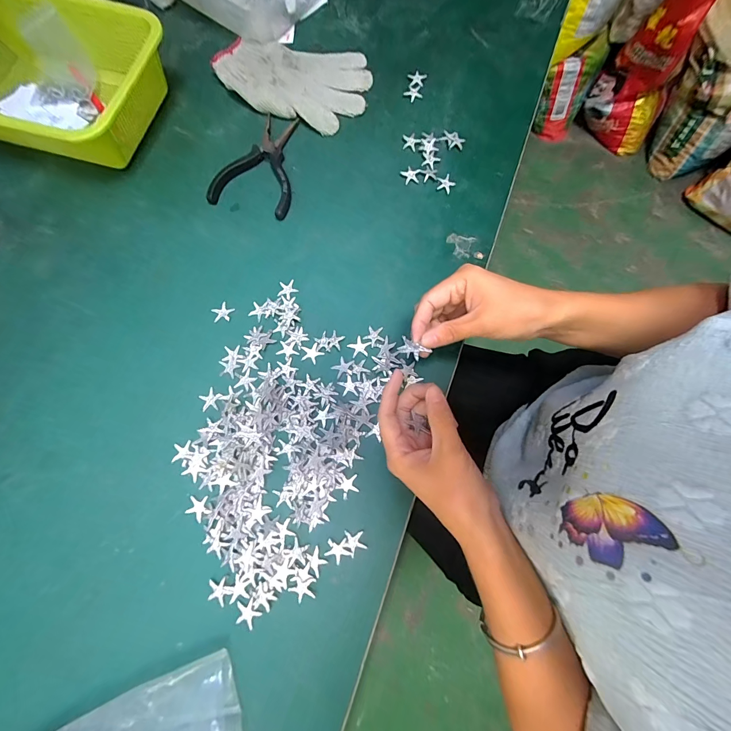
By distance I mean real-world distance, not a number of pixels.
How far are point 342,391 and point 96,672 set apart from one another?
31.0cm

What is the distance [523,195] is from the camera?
1.289m

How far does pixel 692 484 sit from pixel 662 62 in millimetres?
1615

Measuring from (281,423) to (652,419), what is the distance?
287 mm

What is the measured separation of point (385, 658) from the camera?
874 mm

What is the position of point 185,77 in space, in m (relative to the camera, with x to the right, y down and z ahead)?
(-0.252, -0.404, 0.477)

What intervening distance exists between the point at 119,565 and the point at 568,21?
1751mm

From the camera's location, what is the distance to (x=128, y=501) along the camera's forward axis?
33.1cm

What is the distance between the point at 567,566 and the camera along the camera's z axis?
0.193m

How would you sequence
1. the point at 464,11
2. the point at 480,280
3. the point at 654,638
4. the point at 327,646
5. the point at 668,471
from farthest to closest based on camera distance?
1. the point at 464,11
2. the point at 327,646
3. the point at 480,280
4. the point at 668,471
5. the point at 654,638

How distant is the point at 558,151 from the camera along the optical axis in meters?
1.382

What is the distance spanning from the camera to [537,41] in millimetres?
484

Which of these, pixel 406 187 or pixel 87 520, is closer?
pixel 87 520

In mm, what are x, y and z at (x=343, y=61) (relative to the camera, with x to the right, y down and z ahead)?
(-31, -425, 475)

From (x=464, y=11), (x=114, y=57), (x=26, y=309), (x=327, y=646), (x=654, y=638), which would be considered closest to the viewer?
(x=654, y=638)

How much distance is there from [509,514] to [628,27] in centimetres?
179.0

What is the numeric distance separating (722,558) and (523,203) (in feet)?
4.612

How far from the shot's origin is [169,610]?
0.302 metres

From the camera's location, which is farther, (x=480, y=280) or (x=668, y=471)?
(x=480, y=280)

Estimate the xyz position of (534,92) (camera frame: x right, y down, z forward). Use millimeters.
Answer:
(225, -362, 452)

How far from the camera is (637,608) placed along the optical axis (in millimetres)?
159

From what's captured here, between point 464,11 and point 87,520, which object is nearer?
point 87,520

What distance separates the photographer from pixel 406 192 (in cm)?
41.8
